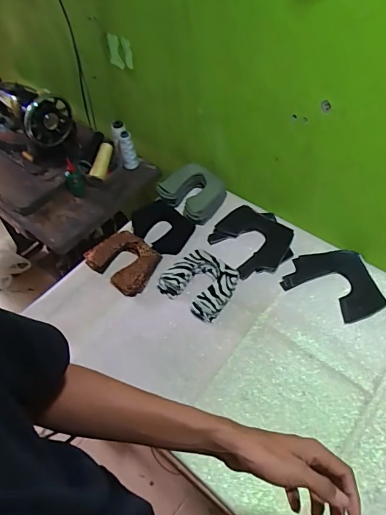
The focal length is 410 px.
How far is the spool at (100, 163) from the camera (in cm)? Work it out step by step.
Opposite edges: (110, 143), (95, 178)
Real size: about 10.6 cm
Apparent size = sqrt((110 - 95)^2 + (178 - 143)^2) = 38 px
Depth = focal length * real size / apparent size = 410 * 10.6 / 38 = 114.4 cm
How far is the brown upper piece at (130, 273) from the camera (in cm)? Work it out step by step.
Opposite edges: (90, 249), (142, 291)
Real size: about 16.1 cm
Apparent size = sqrt((142 - 90)^2 + (291 - 249)^2) = 67 px
Depth = focal length * real size / apparent size = 410 * 16.1 / 67 = 98.5 cm
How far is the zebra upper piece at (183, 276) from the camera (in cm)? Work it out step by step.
Opposite edges: (169, 267), (225, 305)
Real size: about 15.5 cm
Apparent size = sqrt((225 - 169)^2 + (305 - 267)^2) = 68 px
Depth = focal length * real size / apparent size = 410 * 15.5 / 68 = 93.5 cm
